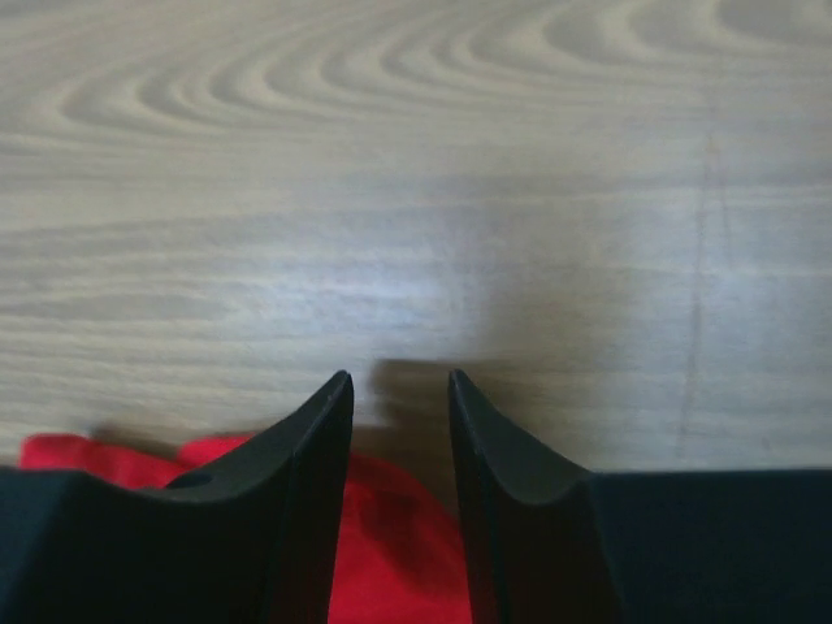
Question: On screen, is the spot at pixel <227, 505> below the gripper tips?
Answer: Yes.

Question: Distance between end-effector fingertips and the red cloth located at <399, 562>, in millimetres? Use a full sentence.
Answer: Distance from the claw tips to the red cloth located at <399, 562> is estimated at 56 millimetres.

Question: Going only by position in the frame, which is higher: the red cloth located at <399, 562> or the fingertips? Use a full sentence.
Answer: The fingertips are higher in the frame.

